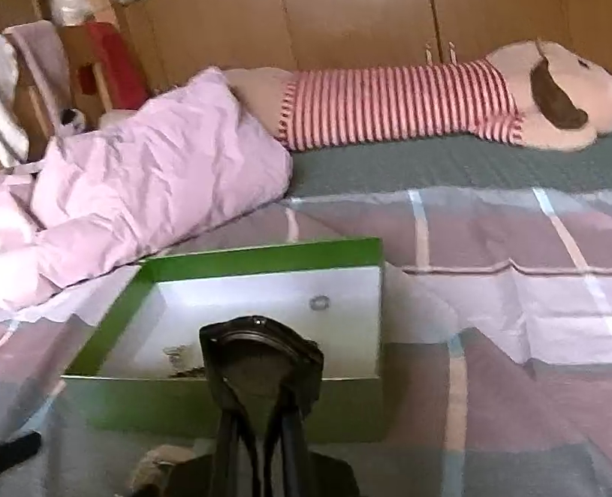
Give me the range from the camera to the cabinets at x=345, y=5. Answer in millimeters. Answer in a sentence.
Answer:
The camera sees the cabinets at x=345, y=5 at a depth of 1088 mm.
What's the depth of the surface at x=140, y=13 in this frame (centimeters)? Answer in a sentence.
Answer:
The surface at x=140, y=13 appears at a camera distance of 114.7 cm.
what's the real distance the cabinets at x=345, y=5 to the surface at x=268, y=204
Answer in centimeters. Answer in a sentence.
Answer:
distance from the cabinets at x=345, y=5 to the surface at x=268, y=204 is roughly 66.9 cm
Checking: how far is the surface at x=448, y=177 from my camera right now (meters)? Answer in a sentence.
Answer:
The z-distance from the camera to the surface at x=448, y=177 is 0.764 m.
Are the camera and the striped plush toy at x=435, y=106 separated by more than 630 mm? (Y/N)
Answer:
Y.
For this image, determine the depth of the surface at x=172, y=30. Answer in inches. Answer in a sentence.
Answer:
The camera is separated from the surface at x=172, y=30 by 46.0 in.
